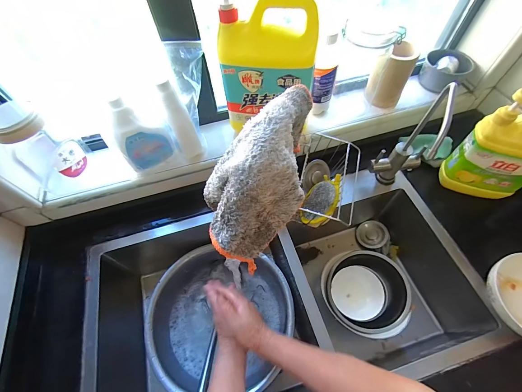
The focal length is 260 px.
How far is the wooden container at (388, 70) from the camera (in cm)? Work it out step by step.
Opposite edges: (406, 40), (374, 106)
True size ≈ 17.1 cm
Apparent size = √((406 − 374)² + (106 − 40)²) = 73 px
Distance = focal length × true size ÷ apparent size = 260 × 17.1 ÷ 73 = 60.9 cm
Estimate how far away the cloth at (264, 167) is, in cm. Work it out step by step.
Opposite edges: (311, 97), (210, 241)
True size ≈ 20.2 cm
Apparent size = √((311 − 210)² + (241 − 97)²) = 176 px
Distance = focal length × true size ÷ apparent size = 260 × 20.2 ÷ 176 = 29.8 cm
